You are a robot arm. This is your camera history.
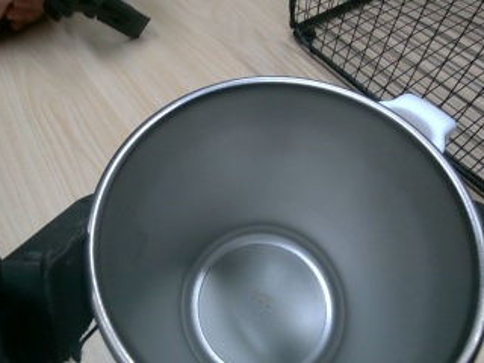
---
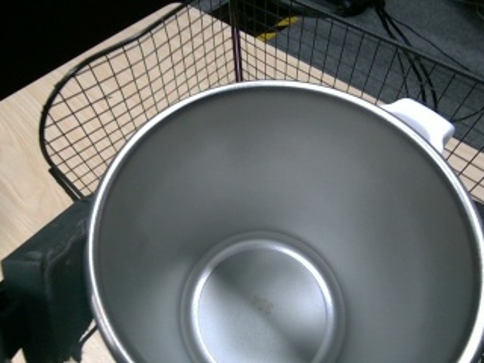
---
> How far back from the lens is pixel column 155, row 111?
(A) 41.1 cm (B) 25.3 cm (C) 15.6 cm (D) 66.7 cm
(A)
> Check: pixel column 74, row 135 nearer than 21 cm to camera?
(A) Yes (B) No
(B)
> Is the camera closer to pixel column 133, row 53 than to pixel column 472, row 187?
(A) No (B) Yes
(A)
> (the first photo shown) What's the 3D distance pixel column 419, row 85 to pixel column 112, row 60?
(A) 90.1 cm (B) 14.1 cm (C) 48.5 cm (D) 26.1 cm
(D)
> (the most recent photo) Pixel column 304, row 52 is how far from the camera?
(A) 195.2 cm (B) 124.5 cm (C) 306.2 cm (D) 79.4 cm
(B)
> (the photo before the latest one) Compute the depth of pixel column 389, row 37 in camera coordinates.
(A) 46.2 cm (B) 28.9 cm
(B)
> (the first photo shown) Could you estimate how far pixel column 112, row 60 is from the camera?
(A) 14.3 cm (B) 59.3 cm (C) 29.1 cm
(C)
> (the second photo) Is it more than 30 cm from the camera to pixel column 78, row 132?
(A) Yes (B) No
(A)
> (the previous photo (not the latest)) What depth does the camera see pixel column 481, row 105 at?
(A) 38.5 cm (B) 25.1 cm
(B)
